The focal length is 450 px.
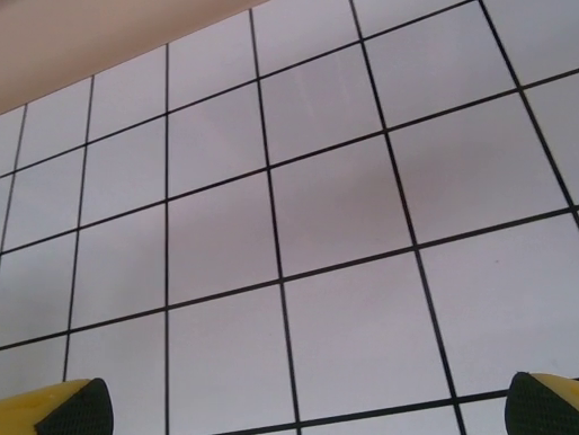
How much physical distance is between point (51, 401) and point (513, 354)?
254mm

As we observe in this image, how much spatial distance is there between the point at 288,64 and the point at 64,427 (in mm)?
384

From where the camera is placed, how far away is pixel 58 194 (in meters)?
0.459

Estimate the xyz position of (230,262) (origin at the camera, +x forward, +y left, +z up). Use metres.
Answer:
(0.352, 0.047, -0.035)

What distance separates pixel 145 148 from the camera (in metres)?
0.440

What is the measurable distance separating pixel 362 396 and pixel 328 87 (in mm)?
252

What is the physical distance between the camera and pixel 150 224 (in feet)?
1.306

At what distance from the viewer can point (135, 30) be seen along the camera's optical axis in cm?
49.9

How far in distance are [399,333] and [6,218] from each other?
42.5 cm

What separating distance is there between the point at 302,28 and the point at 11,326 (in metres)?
0.389

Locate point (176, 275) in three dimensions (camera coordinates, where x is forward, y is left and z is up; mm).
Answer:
(366, 93, -48)

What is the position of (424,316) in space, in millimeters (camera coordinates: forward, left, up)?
(283, -87, -64)

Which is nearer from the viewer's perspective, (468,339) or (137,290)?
(468,339)

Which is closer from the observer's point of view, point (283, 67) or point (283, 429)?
point (283, 429)

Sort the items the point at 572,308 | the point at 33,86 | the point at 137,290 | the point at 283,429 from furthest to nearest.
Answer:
the point at 33,86 → the point at 137,290 → the point at 283,429 → the point at 572,308

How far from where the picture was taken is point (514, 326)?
26.2 cm

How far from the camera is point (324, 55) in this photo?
0.405m

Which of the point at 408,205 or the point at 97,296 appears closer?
the point at 408,205

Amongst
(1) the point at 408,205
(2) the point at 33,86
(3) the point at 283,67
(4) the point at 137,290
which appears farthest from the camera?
(2) the point at 33,86

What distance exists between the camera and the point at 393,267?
0.995 ft

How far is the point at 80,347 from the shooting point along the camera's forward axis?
1.218 ft

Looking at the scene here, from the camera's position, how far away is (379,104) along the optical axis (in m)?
0.363

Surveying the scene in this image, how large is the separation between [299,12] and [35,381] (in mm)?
411
